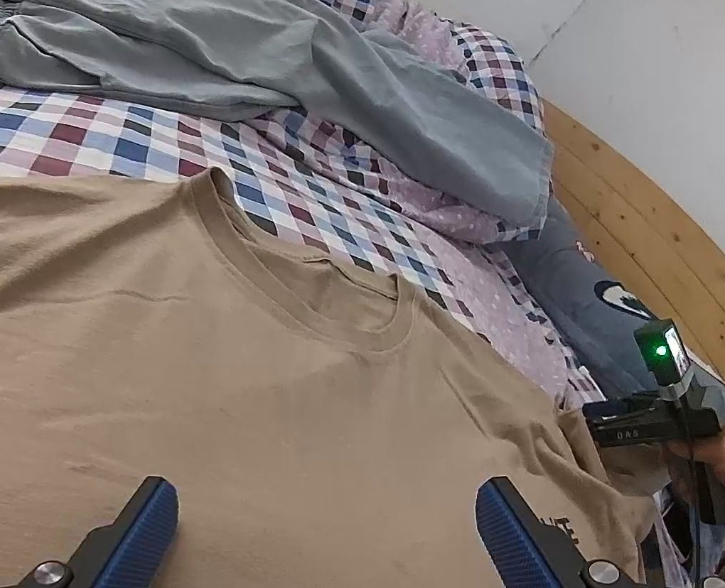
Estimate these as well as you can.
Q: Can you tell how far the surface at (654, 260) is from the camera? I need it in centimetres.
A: 88.5 cm.
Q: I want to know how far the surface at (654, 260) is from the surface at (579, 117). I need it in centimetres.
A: 52.7 cm.
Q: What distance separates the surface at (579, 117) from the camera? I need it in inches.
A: 45.3 in.
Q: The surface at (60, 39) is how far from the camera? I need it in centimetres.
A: 29.5 cm.
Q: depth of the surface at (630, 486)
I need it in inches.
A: 13.5 in.
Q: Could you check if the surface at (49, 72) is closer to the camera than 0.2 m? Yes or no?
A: No.
